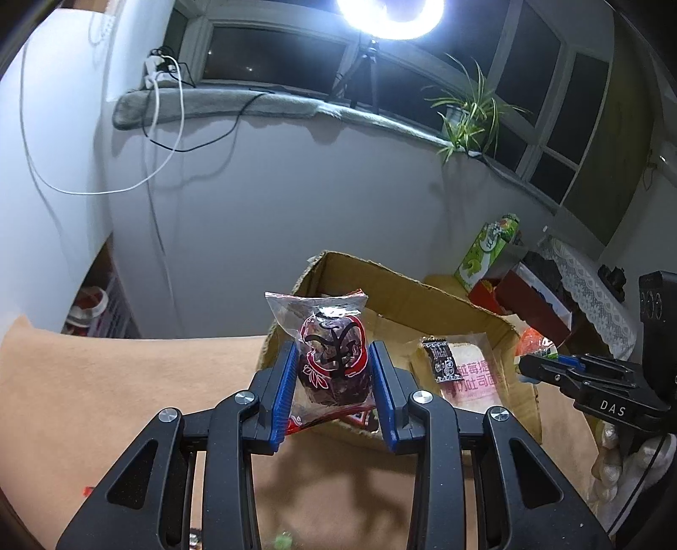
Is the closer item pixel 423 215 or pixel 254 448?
pixel 254 448

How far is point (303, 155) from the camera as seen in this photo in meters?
0.503

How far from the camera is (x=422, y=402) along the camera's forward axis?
72 millimetres

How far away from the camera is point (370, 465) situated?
17.6 cm

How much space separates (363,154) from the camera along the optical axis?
0.534 m

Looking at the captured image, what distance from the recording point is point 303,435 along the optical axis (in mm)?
185

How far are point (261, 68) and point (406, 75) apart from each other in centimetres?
73.4

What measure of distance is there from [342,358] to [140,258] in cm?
67.6

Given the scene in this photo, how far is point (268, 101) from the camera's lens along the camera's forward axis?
399 mm

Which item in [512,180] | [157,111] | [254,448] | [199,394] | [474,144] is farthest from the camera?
[512,180]

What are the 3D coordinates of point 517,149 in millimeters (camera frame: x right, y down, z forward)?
(1421, -1020, 1445)

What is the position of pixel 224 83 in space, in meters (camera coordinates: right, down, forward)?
(-0.500, -0.909, 0.857)

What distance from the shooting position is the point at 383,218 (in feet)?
2.199

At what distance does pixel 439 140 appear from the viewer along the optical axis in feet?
1.794

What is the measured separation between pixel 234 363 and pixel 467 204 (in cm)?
77.5

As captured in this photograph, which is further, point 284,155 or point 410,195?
point 410,195

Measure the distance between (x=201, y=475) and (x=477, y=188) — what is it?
0.872m

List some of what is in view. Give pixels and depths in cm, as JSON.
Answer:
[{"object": "red date packet", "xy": [328, 338], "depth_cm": 10.6}]
